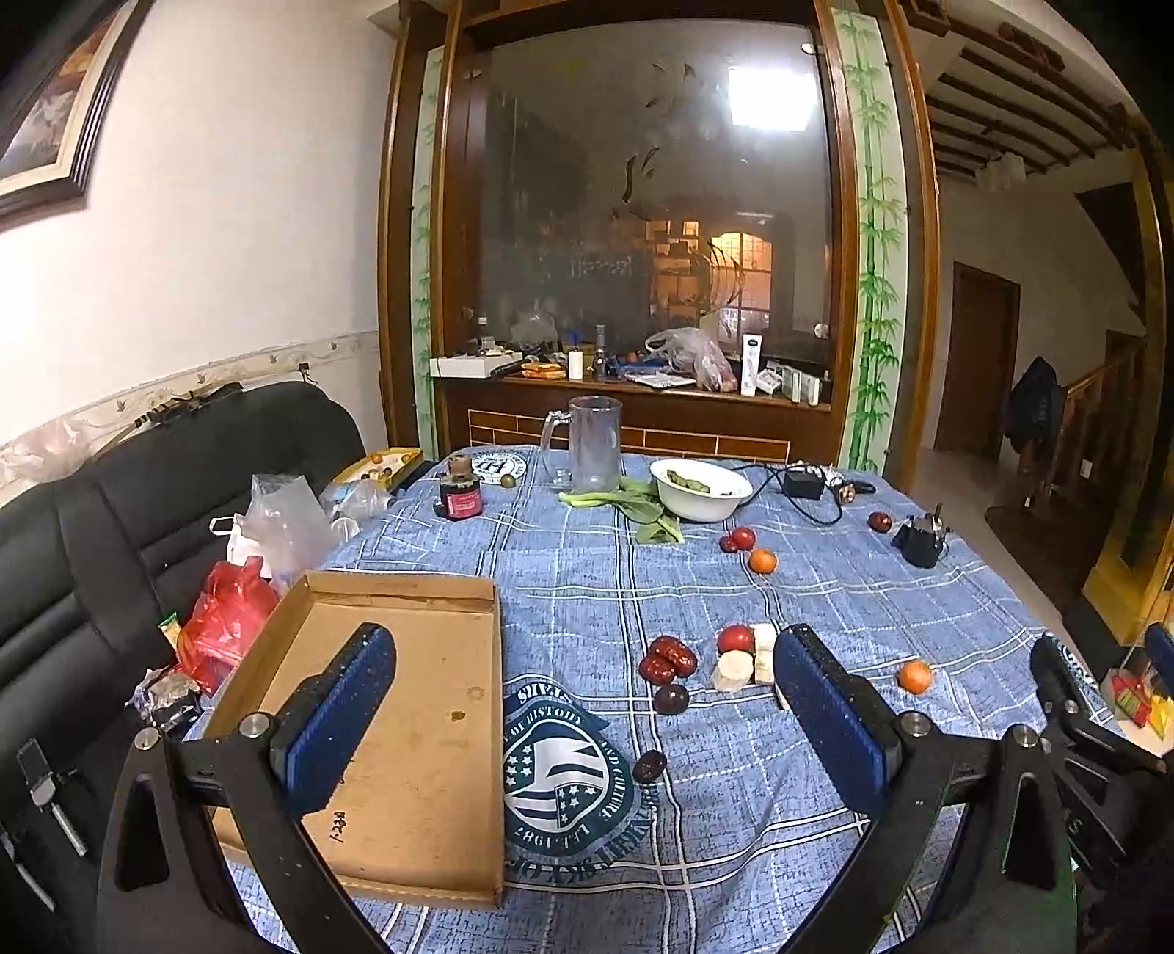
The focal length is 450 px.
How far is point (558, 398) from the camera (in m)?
1.267
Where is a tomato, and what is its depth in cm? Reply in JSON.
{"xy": [735, 637], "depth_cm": 37.2}
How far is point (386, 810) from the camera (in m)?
0.215
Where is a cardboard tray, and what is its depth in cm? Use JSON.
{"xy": [417, 800], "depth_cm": 22.9}
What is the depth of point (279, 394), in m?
1.127
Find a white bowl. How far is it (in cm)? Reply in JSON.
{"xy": [698, 508], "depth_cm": 60.2}
